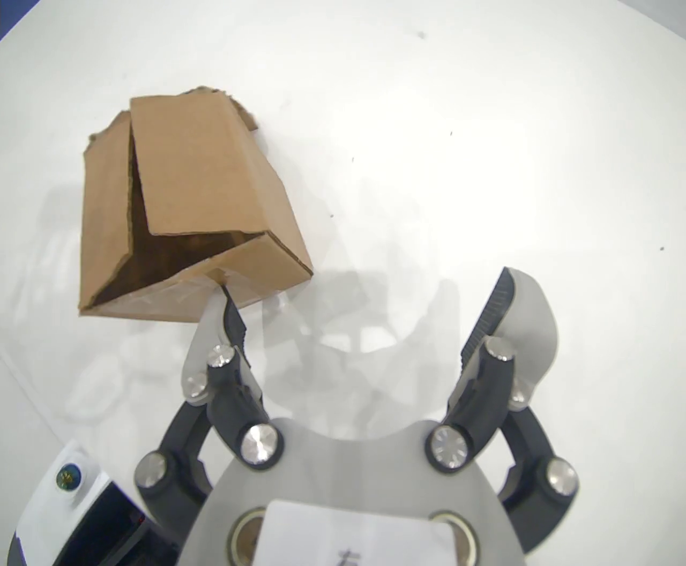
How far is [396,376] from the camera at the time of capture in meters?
0.155

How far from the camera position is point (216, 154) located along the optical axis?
3.94 inches

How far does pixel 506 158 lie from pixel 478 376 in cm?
17.6

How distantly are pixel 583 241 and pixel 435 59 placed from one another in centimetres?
18.2

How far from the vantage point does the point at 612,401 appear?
0.147m

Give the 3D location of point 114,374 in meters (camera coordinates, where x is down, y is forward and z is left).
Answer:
(0.072, 0.162, 0.160)

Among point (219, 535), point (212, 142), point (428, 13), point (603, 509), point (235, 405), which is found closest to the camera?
point (219, 535)

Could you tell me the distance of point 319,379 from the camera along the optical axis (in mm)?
157

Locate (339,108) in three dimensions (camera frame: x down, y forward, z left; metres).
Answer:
(-0.126, 0.200, 0.008)

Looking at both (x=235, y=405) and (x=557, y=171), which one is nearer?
(x=235, y=405)

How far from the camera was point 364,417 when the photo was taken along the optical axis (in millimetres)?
151

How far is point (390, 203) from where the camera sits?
0.181 m

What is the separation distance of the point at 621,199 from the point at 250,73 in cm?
30.5

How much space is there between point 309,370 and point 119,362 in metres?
0.132

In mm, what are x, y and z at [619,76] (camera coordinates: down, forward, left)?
(-162, 199, -228)

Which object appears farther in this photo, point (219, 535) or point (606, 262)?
point (606, 262)

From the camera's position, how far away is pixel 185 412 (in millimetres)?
73

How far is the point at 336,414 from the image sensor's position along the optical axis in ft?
0.499

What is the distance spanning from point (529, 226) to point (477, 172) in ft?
0.167

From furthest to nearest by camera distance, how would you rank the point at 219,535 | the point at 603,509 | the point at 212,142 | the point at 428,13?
the point at 428,13 → the point at 603,509 → the point at 212,142 → the point at 219,535

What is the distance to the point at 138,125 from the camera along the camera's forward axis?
0.097 metres

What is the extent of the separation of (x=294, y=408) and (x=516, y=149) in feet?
0.767

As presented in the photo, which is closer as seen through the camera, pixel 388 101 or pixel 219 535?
pixel 219 535
